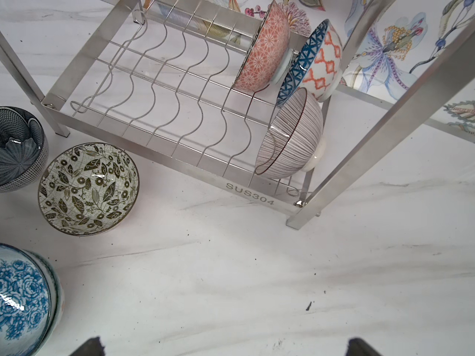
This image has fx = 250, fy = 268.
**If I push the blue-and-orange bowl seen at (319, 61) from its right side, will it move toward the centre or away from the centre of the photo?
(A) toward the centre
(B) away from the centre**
A

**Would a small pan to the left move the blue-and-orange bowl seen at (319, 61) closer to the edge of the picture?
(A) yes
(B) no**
A

